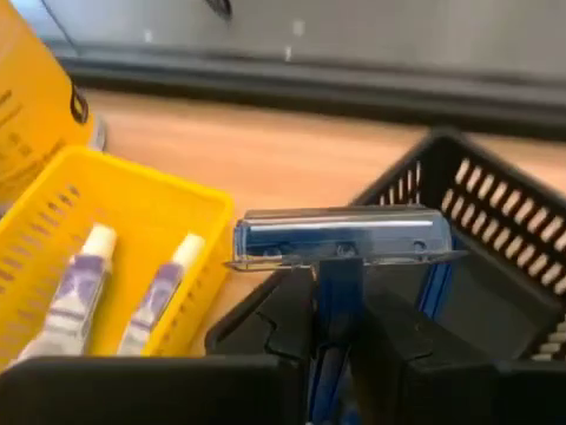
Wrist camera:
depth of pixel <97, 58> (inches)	12.9
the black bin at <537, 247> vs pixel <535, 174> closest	black bin at <537, 247>
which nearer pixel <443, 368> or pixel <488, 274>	pixel <443, 368>
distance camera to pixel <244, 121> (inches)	11.4
